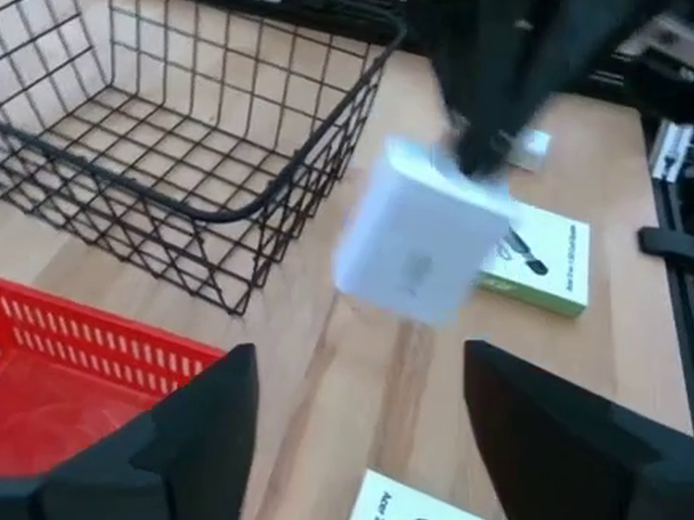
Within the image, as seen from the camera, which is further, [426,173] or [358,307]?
[358,307]

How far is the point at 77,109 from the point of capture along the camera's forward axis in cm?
43.9

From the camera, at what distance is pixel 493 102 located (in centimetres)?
15.4

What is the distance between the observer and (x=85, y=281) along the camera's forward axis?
0.328 metres

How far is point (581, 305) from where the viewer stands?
35.7cm

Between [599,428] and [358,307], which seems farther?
[358,307]

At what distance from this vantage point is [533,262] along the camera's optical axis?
14.72 inches

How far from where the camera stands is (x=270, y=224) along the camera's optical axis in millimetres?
384

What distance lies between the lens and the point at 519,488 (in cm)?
8.4

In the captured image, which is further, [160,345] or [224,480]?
[160,345]

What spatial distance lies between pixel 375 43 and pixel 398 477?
456 millimetres

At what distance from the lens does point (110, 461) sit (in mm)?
58

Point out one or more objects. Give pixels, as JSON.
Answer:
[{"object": "wire basket", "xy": [114, 106]}]

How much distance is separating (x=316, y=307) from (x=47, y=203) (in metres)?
0.215

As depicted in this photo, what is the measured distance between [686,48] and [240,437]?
20.3 cm

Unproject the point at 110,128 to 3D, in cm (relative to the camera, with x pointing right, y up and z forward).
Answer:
(-20.2, 11.3, 42.9)

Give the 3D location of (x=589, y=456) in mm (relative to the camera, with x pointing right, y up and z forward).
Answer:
(30, -25, 67)

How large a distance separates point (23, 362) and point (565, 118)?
0.513m
